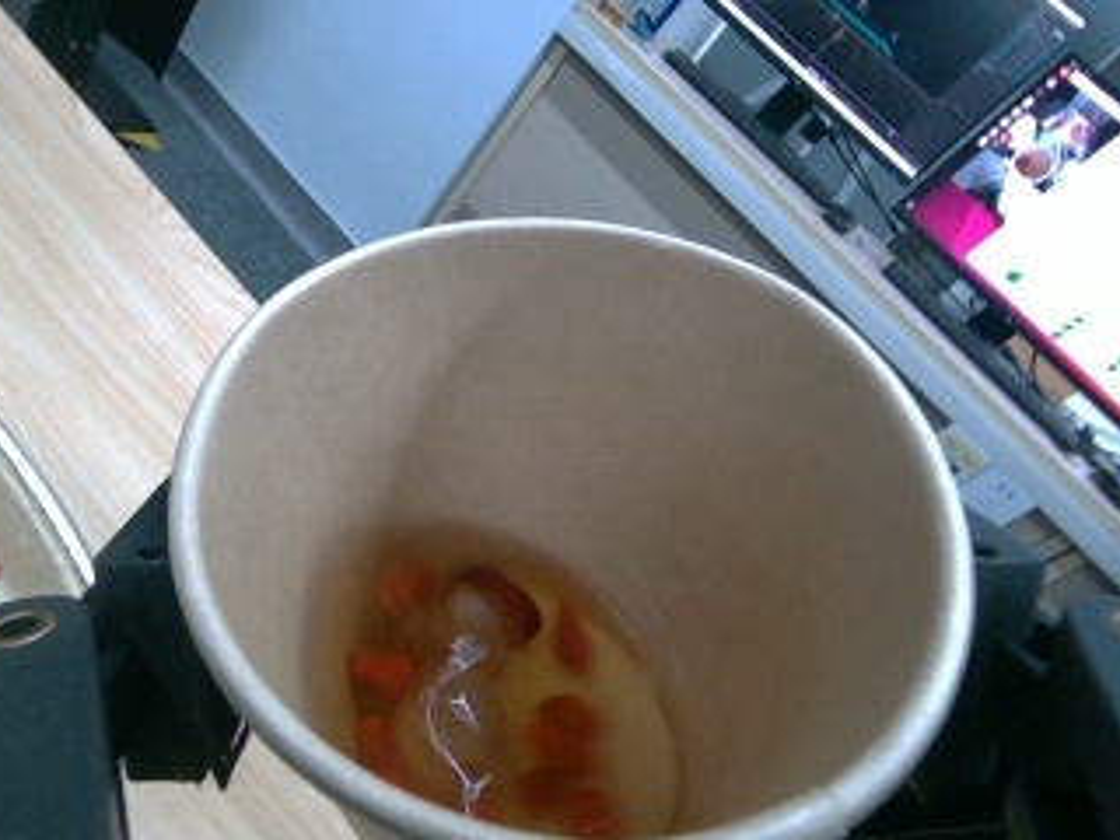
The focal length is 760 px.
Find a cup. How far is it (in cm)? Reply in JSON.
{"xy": [565, 390], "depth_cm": 11.5}
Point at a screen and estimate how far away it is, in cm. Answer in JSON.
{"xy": [1107, 229], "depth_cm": 128.3}
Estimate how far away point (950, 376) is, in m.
1.163
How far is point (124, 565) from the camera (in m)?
0.070
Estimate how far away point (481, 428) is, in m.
0.120
